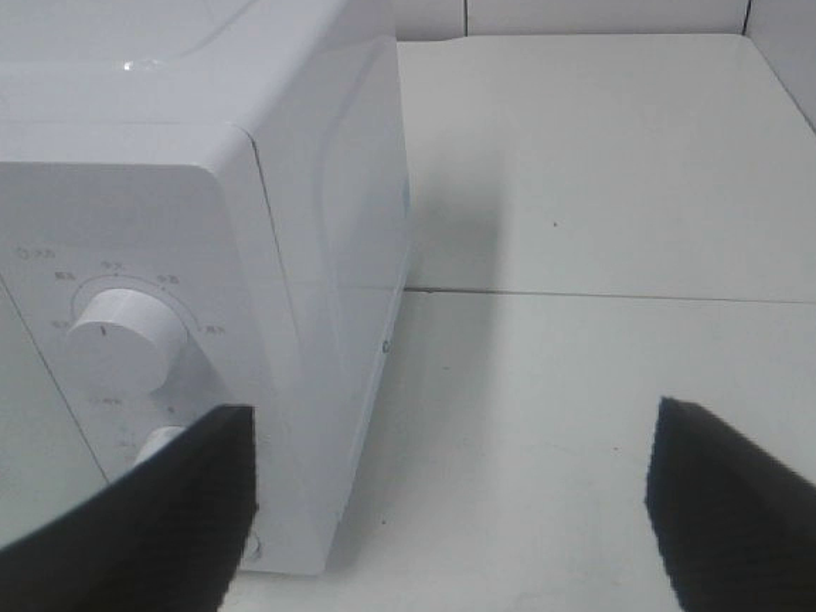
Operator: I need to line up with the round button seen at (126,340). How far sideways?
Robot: left by 11.0cm
